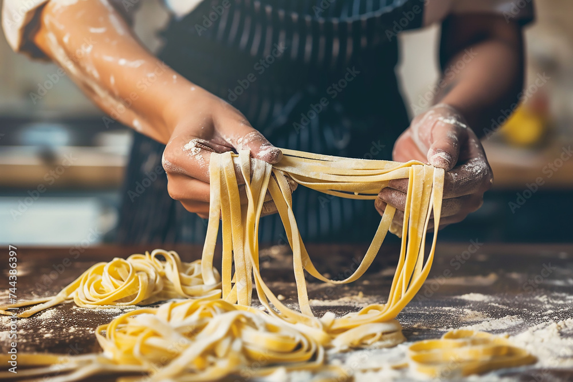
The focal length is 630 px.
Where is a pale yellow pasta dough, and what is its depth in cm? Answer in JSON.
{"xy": [466, 354], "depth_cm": 62.8}
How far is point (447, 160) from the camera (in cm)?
74.2
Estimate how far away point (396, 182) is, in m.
0.755
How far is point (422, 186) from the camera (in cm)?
74.0
